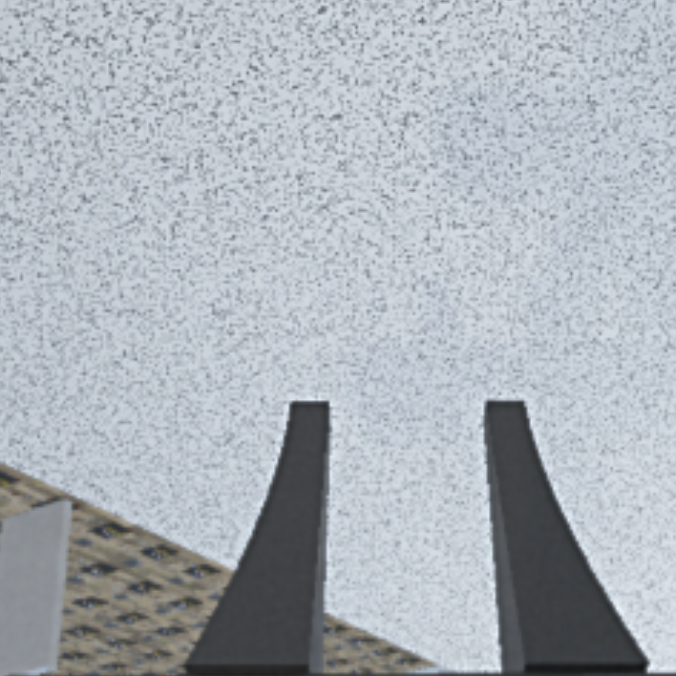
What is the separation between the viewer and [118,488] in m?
0.505

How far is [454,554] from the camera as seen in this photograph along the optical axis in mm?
633

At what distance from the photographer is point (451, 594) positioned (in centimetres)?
70.5

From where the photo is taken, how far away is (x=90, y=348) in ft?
1.281

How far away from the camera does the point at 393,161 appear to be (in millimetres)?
309

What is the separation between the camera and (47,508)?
2784mm

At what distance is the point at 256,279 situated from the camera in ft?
1.178
